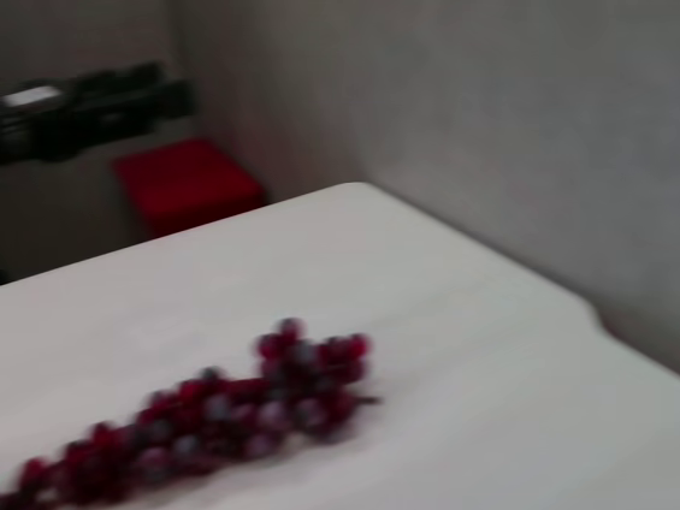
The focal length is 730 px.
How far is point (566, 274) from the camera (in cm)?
63.8
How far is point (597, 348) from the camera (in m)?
0.560
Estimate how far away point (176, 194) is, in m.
1.198
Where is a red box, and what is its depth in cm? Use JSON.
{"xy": [185, 181], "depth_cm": 124.8}
